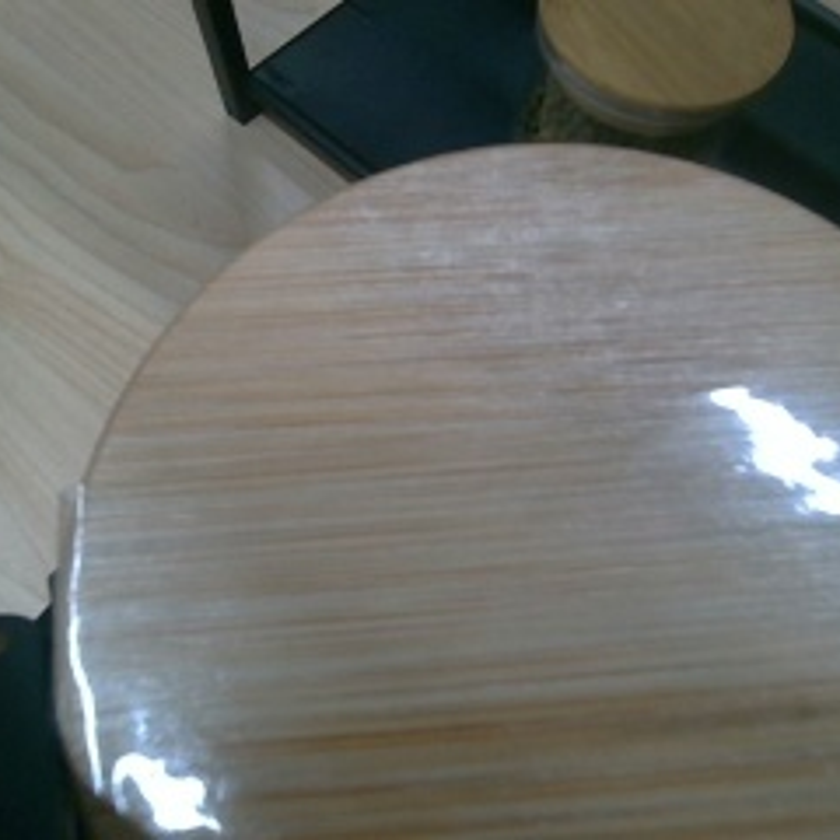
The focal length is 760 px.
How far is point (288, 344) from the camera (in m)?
0.071
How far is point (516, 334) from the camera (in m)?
0.071
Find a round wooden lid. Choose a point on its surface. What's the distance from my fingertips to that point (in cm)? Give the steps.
Where the fingertips would meet: at (503, 464), depth: about 11.2 cm
Round wooden lid: at (659, 82), depth: about 18.8 cm
Forward = object depth - fingertip depth = 18.8 - 11.2 = 7.6 cm
Right of the fingertips: about 4.5 cm
Down from the fingertips: about -9.0 cm
Distance = sqrt(forward^2 + right^2 + down^2) = sqrt(7.6^2 + 4.5^2 + (-9.0)^2) = 12.6 cm
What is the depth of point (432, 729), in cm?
6.0
